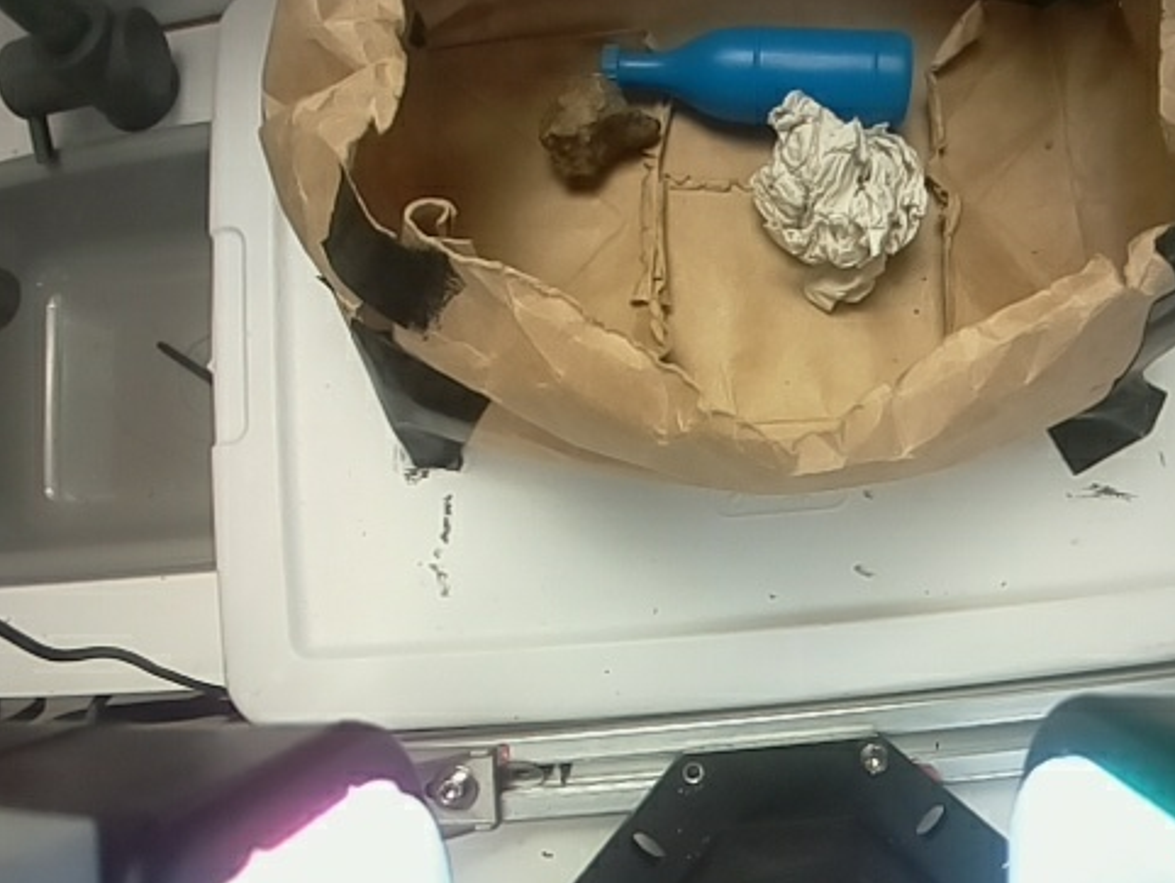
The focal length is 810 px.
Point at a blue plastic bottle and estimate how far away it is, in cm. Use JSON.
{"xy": [732, 74], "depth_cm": 27.2}
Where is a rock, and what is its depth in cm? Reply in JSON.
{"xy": [593, 130], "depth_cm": 26.9}
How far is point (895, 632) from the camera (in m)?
0.278
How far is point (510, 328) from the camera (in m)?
0.167
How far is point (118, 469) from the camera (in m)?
0.313
